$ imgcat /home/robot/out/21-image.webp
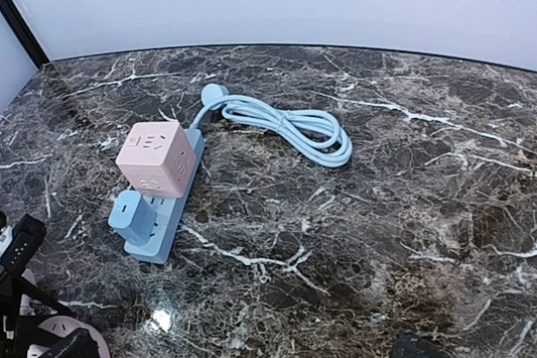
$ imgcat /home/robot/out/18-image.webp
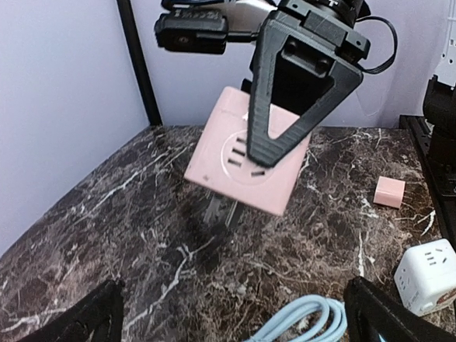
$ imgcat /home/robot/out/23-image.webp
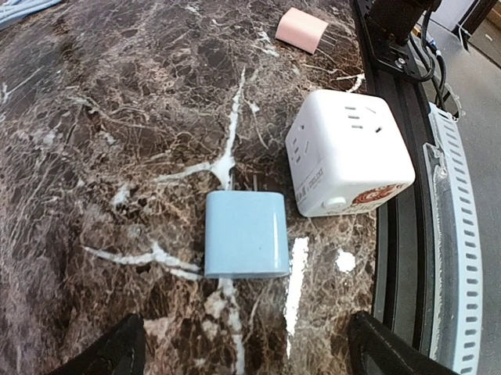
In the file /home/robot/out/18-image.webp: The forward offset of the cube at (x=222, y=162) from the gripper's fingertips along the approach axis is 6.7 cm.
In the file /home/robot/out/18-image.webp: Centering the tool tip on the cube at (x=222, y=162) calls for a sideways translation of 0.7 cm to the left.
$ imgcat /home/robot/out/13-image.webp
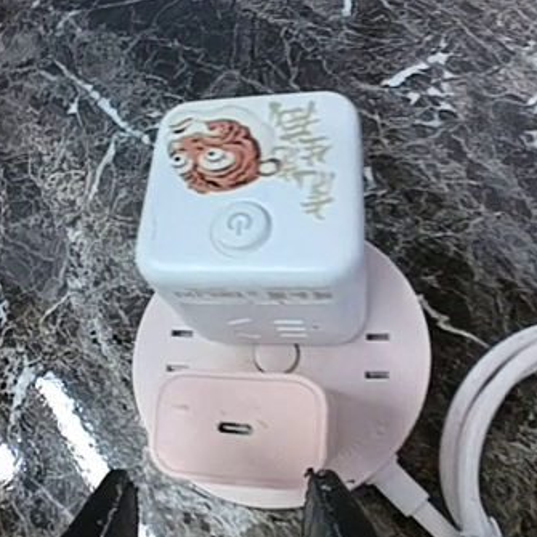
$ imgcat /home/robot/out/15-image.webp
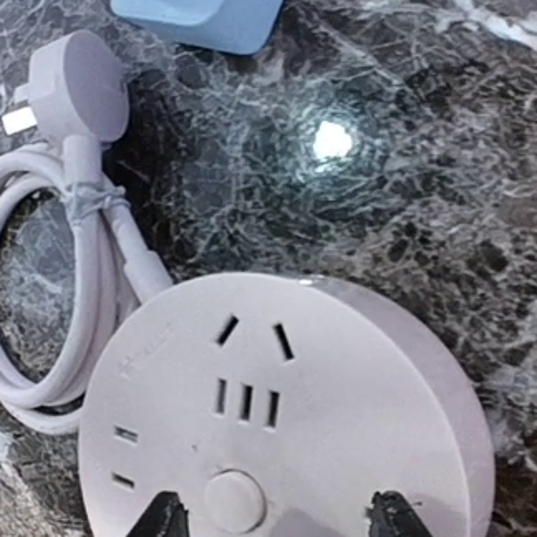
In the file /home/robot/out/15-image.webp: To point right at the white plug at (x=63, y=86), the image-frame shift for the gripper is up.
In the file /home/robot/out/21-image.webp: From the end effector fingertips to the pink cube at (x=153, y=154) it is 26.9 cm.
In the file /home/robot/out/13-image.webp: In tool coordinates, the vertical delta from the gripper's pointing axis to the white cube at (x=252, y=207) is 3.3 cm up.
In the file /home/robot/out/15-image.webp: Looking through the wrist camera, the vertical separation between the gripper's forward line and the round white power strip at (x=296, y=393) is 1.1 cm up.
